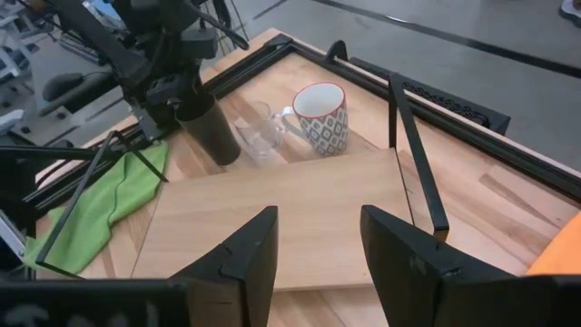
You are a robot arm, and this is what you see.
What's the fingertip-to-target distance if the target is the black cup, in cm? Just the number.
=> 42.8
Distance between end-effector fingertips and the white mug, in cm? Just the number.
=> 38.0
